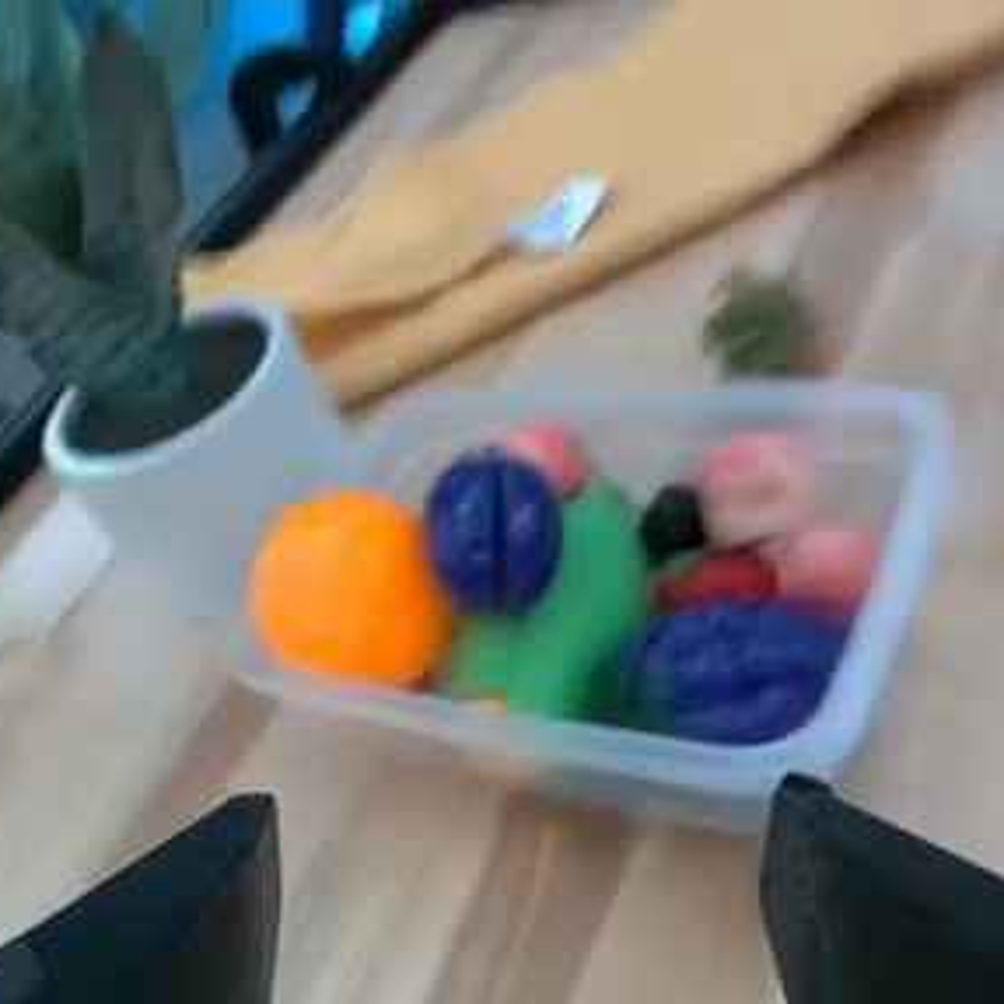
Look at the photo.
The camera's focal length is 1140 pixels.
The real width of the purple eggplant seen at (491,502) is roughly 0.032m.
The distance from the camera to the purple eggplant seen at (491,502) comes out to 0.267m.
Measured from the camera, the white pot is 0.365m away.
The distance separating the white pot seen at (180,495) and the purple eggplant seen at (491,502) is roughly 0.136m.
